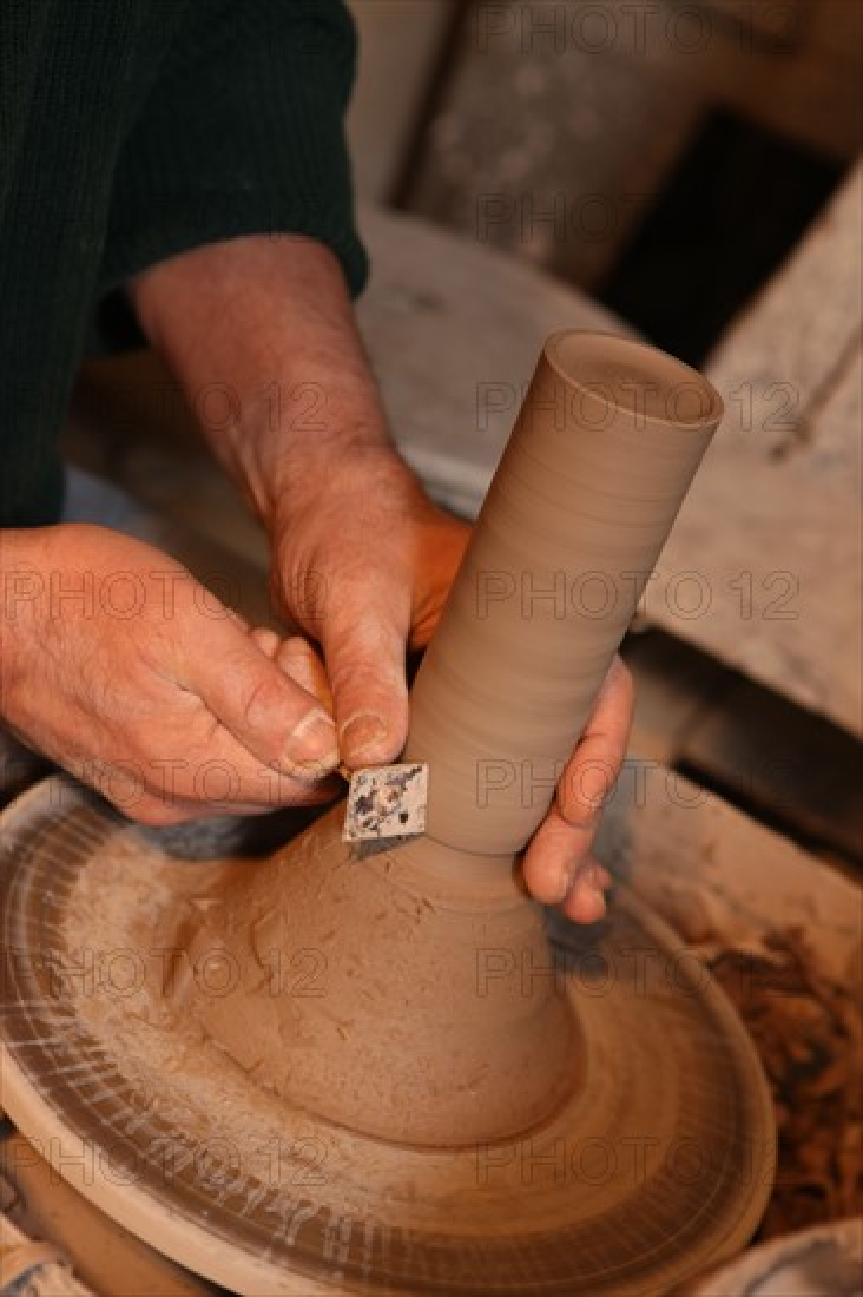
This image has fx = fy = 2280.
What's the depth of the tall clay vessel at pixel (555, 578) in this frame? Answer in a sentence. The distance from the camera to the tall clay vessel at pixel (555, 578) is 711mm.
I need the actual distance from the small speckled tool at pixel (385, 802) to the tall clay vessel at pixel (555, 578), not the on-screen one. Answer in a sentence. The small speckled tool at pixel (385, 802) and the tall clay vessel at pixel (555, 578) are 98mm apart.
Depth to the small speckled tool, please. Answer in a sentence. In camera coordinates, the small speckled tool has a depth of 748mm.
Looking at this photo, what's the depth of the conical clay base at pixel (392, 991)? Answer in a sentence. From the lens, the conical clay base at pixel (392, 991) is about 777mm away.
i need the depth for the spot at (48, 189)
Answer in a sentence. The distance between the lens and the spot at (48, 189) is 876mm.
